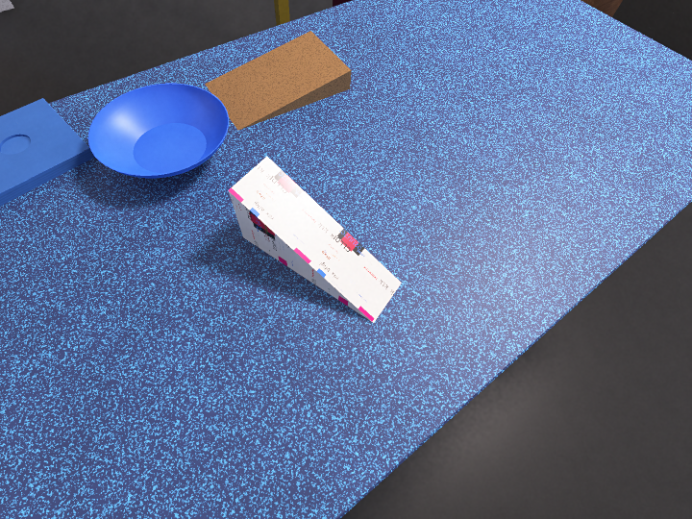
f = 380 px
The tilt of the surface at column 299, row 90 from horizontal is 9 degrees.
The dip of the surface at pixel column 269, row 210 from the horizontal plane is 25 degrees.
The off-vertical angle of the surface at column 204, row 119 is 52 degrees.
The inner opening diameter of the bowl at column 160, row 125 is 0.158 m.
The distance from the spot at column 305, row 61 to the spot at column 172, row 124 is 0.213 m.
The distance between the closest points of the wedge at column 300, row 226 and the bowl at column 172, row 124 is 0.083 m.
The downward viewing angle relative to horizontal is 60 degrees.
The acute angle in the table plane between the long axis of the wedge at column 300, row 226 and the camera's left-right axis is 35 degrees.
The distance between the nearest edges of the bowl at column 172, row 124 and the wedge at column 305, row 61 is 0.032 m.
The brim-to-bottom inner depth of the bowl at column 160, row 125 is 0.034 m.
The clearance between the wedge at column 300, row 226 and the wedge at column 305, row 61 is 0.141 m.
